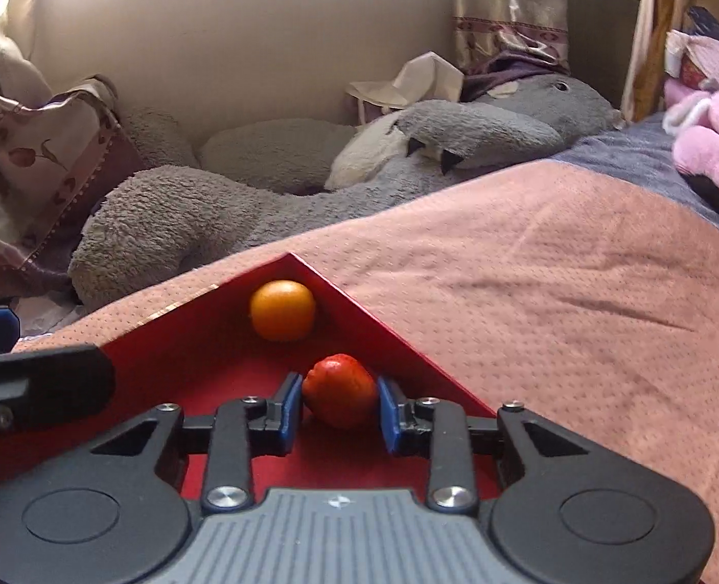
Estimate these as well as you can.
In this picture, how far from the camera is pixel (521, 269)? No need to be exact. 233 mm
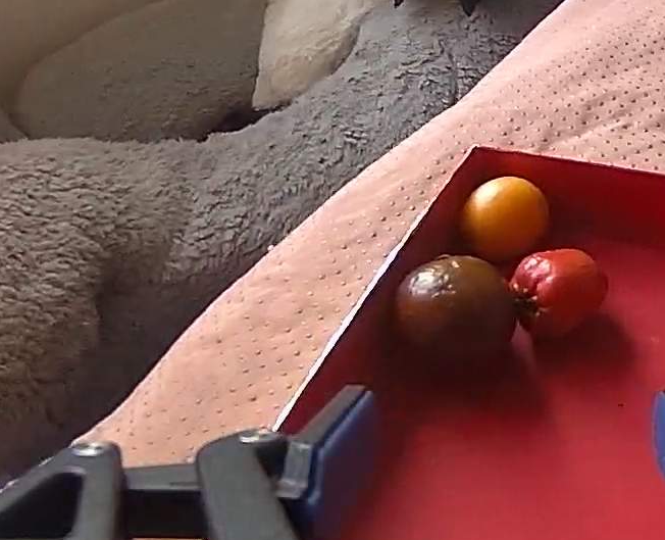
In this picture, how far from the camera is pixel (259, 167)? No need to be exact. 768 mm
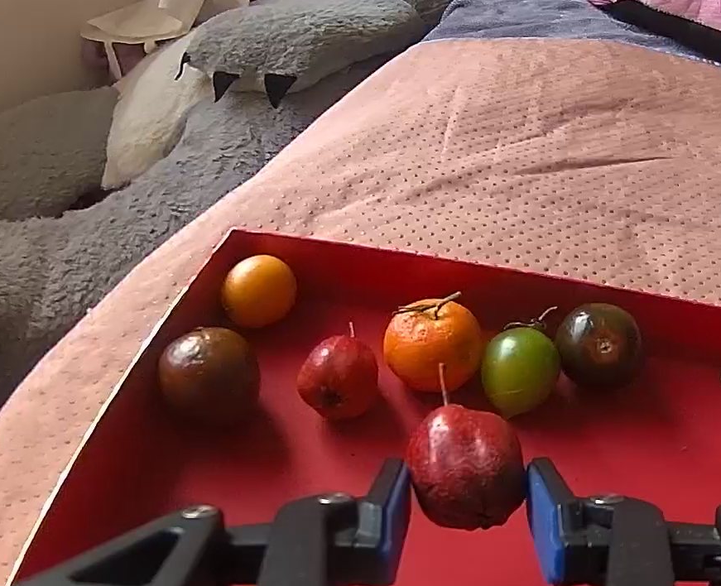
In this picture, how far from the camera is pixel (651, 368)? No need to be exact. 252 mm
